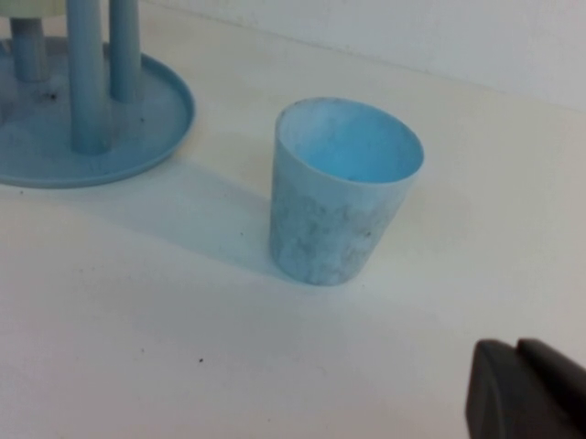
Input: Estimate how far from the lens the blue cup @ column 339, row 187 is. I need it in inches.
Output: Approx. 10.4 inches.
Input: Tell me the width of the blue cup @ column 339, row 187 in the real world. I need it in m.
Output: Approx. 0.069 meters.
